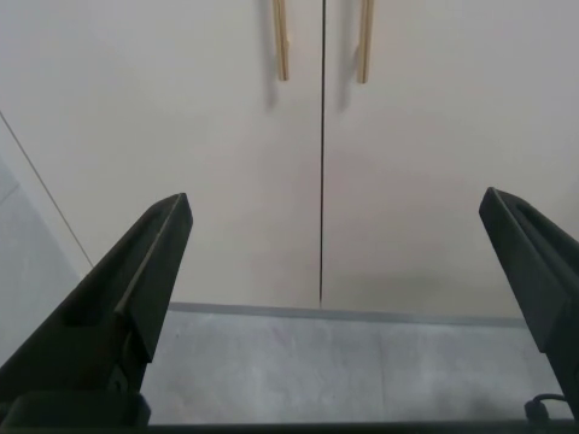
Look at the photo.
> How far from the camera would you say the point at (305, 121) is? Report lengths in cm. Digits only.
43.7
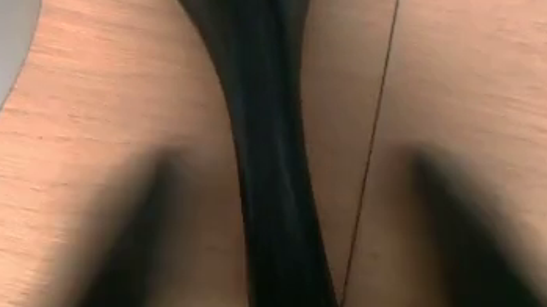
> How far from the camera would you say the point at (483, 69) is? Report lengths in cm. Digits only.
14.2
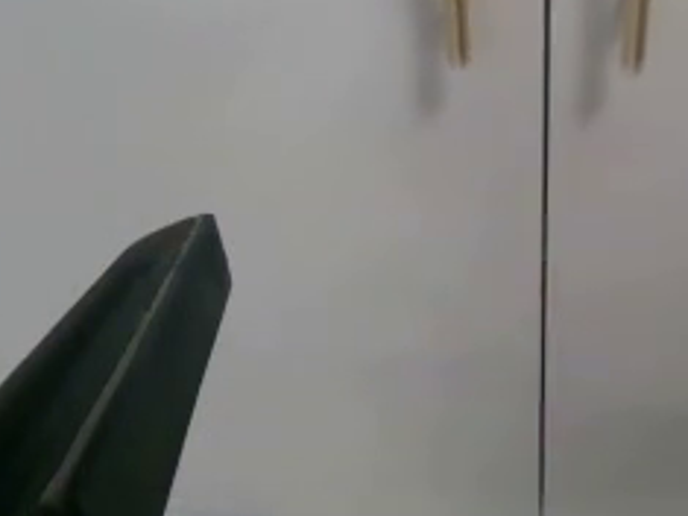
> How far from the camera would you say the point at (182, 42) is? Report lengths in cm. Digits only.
46.5
